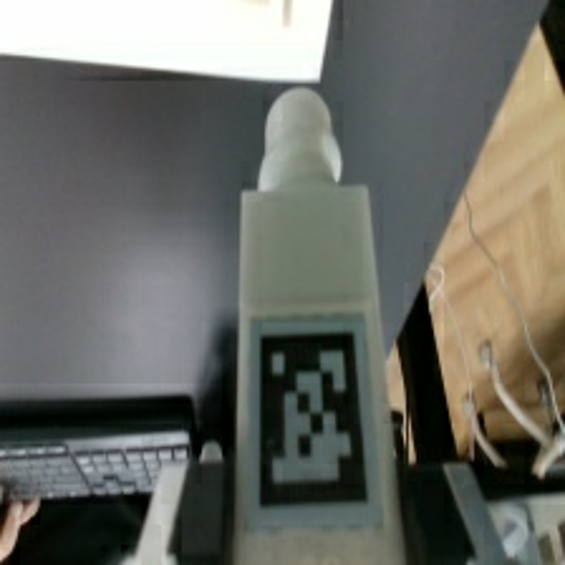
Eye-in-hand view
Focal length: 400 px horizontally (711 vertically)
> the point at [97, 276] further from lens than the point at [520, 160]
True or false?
false
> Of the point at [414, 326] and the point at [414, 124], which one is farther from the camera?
The farther one is the point at [414, 326].
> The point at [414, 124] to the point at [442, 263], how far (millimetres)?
That's roughly 1592 millimetres.
